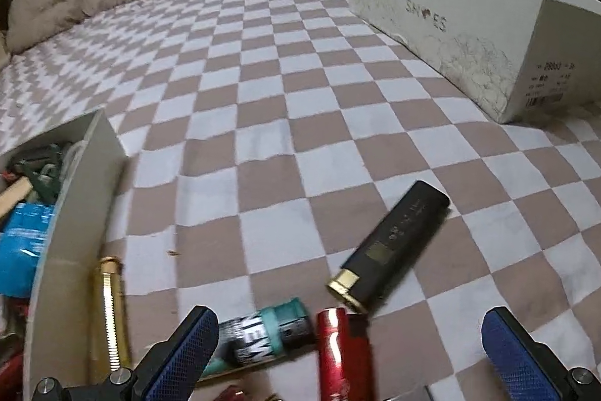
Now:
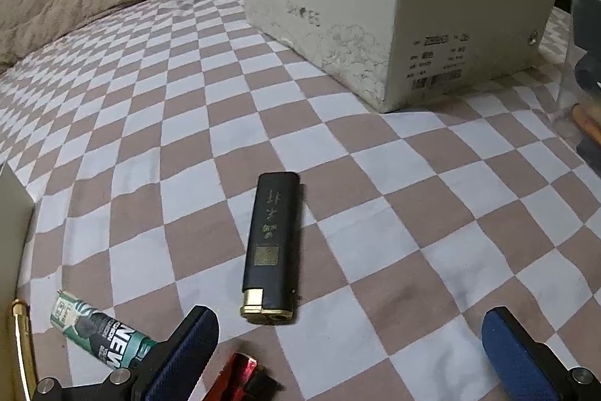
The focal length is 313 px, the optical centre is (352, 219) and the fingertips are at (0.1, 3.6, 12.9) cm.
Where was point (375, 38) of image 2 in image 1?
[506, 56]
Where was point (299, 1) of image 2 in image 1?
[423, 3]
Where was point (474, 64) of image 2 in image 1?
[573, 90]
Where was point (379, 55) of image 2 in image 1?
[508, 72]
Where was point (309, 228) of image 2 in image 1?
[454, 220]
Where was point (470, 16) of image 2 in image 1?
[580, 49]
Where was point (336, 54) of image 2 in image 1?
[459, 61]
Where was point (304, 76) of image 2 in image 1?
[423, 74]
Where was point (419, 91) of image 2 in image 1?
[530, 109]
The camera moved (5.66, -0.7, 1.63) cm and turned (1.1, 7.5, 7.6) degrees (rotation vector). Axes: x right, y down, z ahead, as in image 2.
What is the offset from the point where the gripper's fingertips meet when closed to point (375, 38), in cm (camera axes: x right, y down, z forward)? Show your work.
Match in image 1: (506, 56)
Lens distortion: too large to triangulate
Estimated depth ≈ 18.6 cm
Right of the camera ≈ 1.6 cm
Down from the camera ≈ -12.3 cm
Offset = (right, down, depth) - fingertips = (1.6, -12.3, 18.6) - (0.1, 3.6, 12.9) = (1.5, -15.9, 5.7) cm
If I closed now, would that point be between the fingertips? no
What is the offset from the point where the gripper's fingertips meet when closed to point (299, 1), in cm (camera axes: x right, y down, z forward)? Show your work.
Match in image 1: (423, 3)
Lens distortion: too large to triangulate
Estimated depth ≈ 23.0 cm
Right of the camera ≈ -4.7 cm
Down from the camera ≈ -19.8 cm
Offset = (right, down, depth) - fingertips = (-4.7, -19.8, 23.0) - (0.1, 3.6, 12.9) = (-4.8, -23.4, 10.1) cm
If I closed now, would that point be between the fingertips? no
